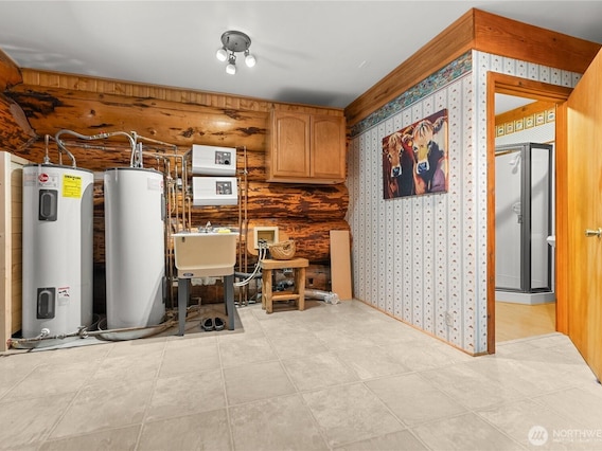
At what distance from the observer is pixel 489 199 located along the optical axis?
2238mm

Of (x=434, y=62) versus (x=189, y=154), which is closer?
(x=434, y=62)

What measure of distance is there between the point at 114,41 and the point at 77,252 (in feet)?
6.20

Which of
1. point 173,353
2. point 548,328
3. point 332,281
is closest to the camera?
point 173,353

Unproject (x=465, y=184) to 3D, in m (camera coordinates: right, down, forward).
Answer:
(1.29, -0.32, 2.28)

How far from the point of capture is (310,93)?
11.5 ft

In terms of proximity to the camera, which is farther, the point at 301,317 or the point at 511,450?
the point at 301,317

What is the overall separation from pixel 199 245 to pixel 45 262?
1.27 m

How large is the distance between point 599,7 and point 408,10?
4.45 feet

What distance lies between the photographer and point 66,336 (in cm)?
233

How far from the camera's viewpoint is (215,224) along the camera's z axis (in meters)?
3.58

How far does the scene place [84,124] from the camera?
294cm

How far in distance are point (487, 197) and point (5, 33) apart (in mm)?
4085

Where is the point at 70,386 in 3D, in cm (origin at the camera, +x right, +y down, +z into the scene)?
(-146, 102, 169)

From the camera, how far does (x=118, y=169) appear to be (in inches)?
99.3

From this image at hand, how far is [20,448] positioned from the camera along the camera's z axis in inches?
47.5

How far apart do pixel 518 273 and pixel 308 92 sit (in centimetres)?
375

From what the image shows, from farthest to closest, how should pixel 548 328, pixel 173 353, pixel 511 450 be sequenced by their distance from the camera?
pixel 548 328 → pixel 173 353 → pixel 511 450

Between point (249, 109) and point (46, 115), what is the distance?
2.18 meters

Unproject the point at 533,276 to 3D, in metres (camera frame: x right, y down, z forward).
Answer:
(3.17, 0.70, 4.03)

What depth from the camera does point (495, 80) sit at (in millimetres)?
2250

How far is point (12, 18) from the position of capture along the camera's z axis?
2.03 metres

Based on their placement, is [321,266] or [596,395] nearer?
[596,395]
